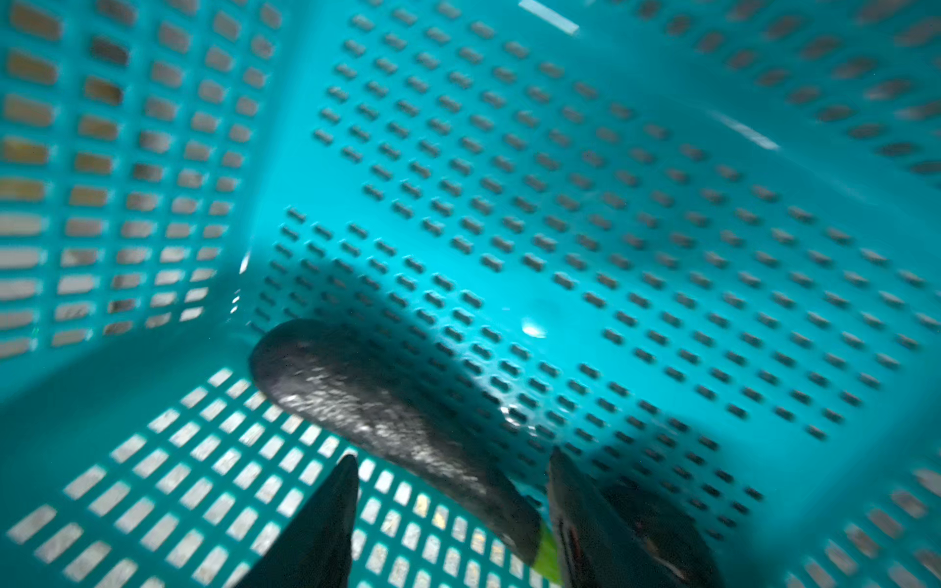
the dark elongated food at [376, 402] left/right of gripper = left
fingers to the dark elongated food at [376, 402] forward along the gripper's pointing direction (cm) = 4.4
